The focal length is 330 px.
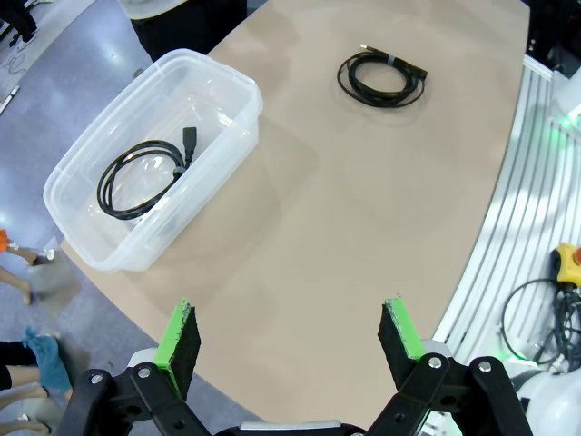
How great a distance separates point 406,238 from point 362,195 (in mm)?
90

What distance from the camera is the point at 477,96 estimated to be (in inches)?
20.68

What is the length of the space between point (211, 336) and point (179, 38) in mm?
765

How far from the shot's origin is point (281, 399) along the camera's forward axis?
397mm

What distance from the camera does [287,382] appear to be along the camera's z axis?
15.89 inches

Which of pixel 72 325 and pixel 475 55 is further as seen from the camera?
pixel 72 325

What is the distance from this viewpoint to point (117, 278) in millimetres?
470

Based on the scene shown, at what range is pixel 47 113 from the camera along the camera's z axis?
1846 mm

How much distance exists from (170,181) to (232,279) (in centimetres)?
19.3

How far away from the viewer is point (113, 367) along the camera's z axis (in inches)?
50.41

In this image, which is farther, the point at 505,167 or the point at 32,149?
the point at 32,149

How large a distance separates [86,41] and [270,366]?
2.895 meters

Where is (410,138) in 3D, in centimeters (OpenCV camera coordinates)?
(20.0, -14.1, 50.5)

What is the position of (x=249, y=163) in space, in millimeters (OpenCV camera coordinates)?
(-64, -96, 512)

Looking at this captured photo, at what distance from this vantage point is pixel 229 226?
481mm

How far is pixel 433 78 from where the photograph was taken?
544 millimetres

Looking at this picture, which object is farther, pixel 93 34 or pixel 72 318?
pixel 93 34
